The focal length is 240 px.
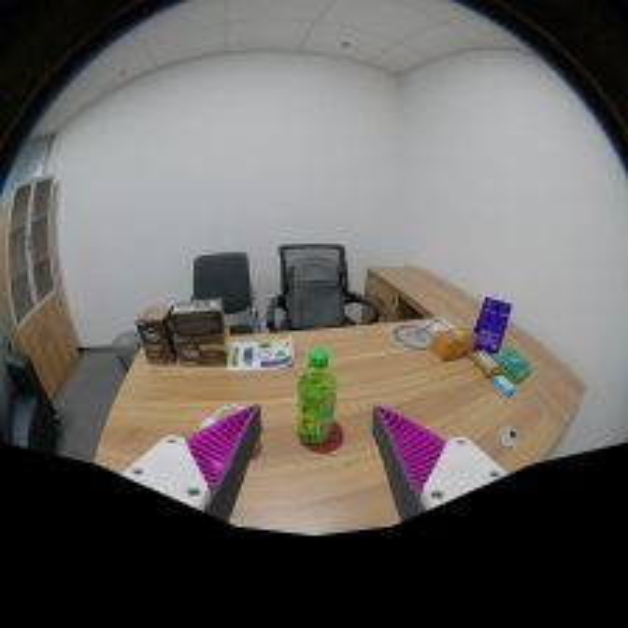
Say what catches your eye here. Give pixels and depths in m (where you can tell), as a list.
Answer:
- wooden cabinet [26, 267]
- booklet [264, 354]: 0.685 m

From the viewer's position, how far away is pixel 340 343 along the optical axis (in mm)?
758

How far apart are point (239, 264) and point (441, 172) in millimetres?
1490

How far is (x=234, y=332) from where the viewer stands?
1576 mm

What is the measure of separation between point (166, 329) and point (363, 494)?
23.63 inches

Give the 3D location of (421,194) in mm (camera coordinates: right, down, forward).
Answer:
(790, -875, 1544)

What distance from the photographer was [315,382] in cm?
36.0

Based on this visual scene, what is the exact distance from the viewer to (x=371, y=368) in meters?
0.645

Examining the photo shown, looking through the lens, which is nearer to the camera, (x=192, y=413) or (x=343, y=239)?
(x=192, y=413)

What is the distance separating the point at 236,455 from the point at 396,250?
211.1 cm

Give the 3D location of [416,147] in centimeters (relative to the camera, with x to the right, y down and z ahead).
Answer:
(78.0, -128.1, 144.7)

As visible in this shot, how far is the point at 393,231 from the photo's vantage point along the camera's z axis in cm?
189.5

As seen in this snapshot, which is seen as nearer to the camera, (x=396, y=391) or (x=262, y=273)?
(x=396, y=391)

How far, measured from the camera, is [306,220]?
1708 millimetres

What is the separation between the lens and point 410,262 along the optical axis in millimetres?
1832

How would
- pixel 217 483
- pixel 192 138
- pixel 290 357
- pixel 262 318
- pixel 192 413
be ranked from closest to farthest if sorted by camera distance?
pixel 217 483
pixel 192 413
pixel 290 357
pixel 192 138
pixel 262 318

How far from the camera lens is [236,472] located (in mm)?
87

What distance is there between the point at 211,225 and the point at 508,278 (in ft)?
6.195
